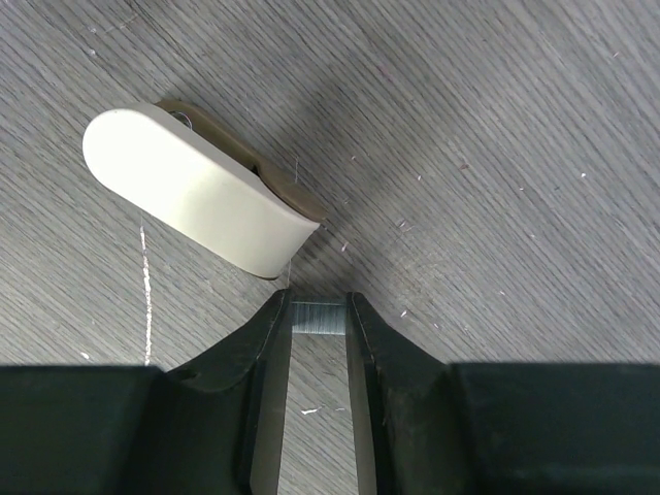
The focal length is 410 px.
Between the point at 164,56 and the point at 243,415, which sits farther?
the point at 164,56

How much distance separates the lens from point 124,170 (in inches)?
3.96

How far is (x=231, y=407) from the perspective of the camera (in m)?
0.053

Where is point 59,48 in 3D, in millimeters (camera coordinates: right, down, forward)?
(-86, -66, 130)

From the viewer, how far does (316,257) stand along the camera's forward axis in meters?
0.148

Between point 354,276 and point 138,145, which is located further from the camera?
point 354,276

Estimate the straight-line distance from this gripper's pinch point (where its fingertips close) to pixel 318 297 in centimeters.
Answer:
0.3

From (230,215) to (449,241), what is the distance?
7.9 cm

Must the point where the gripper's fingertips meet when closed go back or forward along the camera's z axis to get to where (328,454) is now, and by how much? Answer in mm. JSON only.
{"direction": "forward", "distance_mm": 24}

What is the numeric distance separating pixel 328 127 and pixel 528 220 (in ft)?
0.254

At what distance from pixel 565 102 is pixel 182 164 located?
121mm

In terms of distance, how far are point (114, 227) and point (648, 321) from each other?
20.3 centimetres

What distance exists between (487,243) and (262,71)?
0.097 metres

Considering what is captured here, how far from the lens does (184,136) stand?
0.334 feet

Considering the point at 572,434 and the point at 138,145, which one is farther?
the point at 138,145

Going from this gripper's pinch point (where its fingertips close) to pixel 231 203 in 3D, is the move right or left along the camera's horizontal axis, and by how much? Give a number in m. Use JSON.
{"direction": "left", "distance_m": 0.022}

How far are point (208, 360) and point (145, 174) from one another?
5.0cm

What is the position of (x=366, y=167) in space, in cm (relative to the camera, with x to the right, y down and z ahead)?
(1.4, -2.9, 13.9)

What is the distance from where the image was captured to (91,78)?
0.132 m

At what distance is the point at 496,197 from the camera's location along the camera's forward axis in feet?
0.461

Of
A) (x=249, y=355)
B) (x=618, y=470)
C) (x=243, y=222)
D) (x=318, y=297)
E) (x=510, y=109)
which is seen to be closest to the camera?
(x=618, y=470)

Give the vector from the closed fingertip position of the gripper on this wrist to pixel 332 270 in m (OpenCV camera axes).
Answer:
(0.005, -0.011, 0.000)

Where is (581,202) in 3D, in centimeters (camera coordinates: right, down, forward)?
(9.0, -1.7, 14.0)

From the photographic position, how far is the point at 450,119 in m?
0.133

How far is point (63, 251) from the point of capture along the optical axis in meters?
0.149

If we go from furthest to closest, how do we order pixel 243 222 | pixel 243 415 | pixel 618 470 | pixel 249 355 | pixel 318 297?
pixel 318 297
pixel 243 222
pixel 249 355
pixel 243 415
pixel 618 470

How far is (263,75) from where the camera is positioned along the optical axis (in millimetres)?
131
